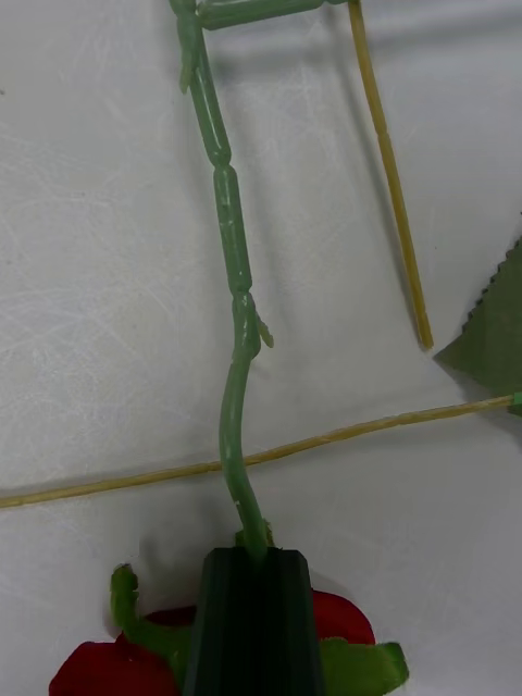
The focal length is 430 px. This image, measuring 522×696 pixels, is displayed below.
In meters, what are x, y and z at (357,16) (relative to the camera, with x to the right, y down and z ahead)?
(0.026, -0.089, 0.113)

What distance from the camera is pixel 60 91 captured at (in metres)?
0.106

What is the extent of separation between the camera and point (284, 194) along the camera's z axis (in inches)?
4.56

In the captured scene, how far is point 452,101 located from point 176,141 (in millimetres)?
78

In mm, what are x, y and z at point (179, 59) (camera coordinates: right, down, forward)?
(-20, -74, 108)

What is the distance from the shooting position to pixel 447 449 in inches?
5.17

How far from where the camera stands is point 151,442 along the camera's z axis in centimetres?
11.9

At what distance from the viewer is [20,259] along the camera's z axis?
0.357 ft

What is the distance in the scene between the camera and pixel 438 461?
0.131m

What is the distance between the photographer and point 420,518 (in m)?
0.133

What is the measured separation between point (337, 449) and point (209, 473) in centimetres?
3.8

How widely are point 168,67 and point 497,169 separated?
96 mm

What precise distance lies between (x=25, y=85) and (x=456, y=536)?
6.98 inches

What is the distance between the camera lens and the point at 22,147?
10.6 centimetres

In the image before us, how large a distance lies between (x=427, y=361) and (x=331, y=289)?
0.037 metres

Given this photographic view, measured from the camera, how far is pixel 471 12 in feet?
0.383

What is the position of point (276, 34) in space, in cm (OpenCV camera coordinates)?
(0.5, -8.3, 11.1)

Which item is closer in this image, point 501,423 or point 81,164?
point 81,164

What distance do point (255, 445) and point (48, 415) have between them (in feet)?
0.187
